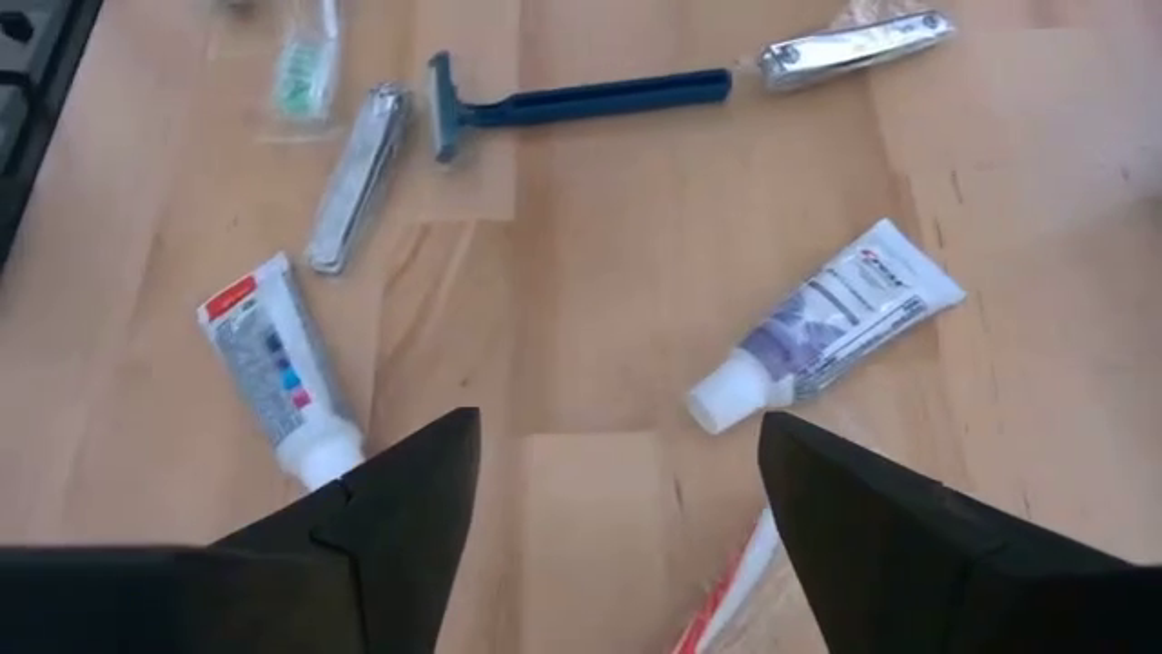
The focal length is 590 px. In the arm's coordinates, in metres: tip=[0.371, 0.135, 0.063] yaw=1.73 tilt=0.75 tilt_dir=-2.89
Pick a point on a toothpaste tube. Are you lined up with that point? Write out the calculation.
Toothpaste tube: at (836, 327)
Spot straight below the gripper: (629, 485)
Gap right in the image ≈ 0.063 m
Gap up in the image ≈ 0.044 m
Image right, in the arm's axes = (cos(yaw), sin(yaw)) = (cos(1.73), sin(1.73)) = (-0.159, 0.987)
Image up, in the arm's axes = (-sin(yaw), cos(yaw)) = (-0.987, -0.159)
Move = gap right × image right + gap up × image up = 0.063 × (-0.159, 0.987) + 0.044 × (-0.987, -0.159) = (-0.053, 0.055) m
Goal = tip + move = (0.371, 0.135) + (-0.053, 0.055) = (0.318, 0.190) m
Distance to move = √((-0.053)² + 0.055²) = 0.076 m
Lined up (within 0.02 m)? 0.076 ≥ 0.02, so no
